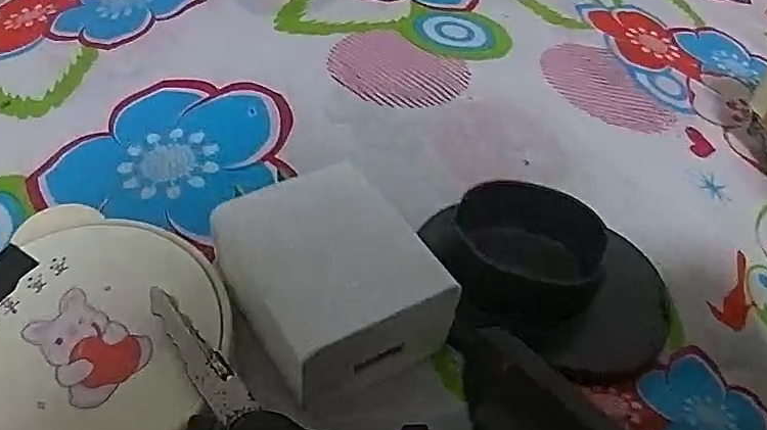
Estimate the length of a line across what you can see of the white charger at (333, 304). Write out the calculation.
Physical span ≈ 5.6 cm
Opposite edges: (244, 195), (398, 385)
Apparent span = sqrt((398 - 244)^2 + (385 - 195)^2) = 245 px
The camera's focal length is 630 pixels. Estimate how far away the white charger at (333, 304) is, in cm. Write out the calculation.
Depth = focal length * physical span / apparent span = 630 * 5.6 / 245 = 14.4 cm
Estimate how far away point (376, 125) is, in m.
0.200
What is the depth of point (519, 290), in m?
0.139
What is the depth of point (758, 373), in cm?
13.7
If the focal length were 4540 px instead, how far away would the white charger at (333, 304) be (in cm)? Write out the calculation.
Depth = focal length * physical span / apparent span = 4540 * 5.6 / 245 = 103.8 cm
